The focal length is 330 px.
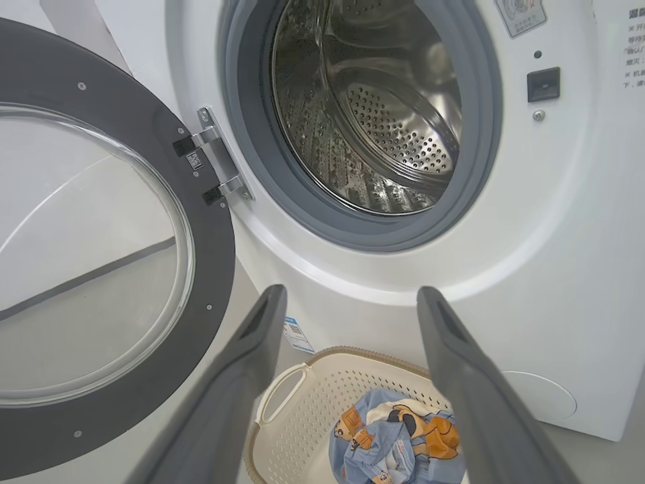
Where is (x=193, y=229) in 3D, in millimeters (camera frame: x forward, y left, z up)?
(448, 173, 16)

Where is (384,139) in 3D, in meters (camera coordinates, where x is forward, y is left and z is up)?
(0.608, -0.116, 0.192)

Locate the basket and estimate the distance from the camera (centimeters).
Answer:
[315, 417], 51.4 centimeters

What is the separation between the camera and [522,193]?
0.896 ft

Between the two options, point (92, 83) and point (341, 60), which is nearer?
point (92, 83)

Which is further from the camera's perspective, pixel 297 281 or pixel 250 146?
pixel 297 281

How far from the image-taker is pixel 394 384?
47.0cm

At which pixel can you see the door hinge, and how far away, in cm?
(215, 162), 44.8 cm

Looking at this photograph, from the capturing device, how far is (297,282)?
1.747ft

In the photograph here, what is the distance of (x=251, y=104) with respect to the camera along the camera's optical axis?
1.344 ft

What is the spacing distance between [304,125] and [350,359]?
0.378 metres

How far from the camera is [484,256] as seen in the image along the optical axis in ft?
1.084

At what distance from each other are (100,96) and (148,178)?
98mm

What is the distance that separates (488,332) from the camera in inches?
14.32

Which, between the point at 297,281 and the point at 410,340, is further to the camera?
the point at 297,281

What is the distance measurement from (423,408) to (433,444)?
53 mm

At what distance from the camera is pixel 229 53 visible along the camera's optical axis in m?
0.358

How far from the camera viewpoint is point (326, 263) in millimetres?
474

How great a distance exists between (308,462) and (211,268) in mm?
330
